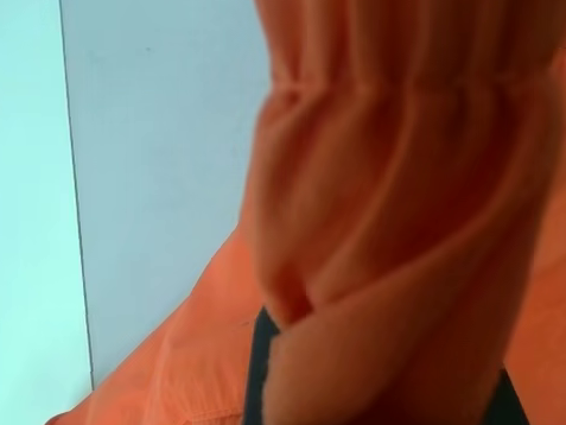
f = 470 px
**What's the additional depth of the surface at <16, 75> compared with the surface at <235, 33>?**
8.0 centimetres

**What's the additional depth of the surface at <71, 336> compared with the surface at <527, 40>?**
24.5 centimetres

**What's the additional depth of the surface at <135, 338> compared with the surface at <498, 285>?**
22.1 centimetres

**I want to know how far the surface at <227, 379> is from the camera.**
18.4 centimetres

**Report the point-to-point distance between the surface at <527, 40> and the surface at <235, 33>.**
26.7 centimetres

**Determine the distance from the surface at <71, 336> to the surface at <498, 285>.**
30.5 centimetres

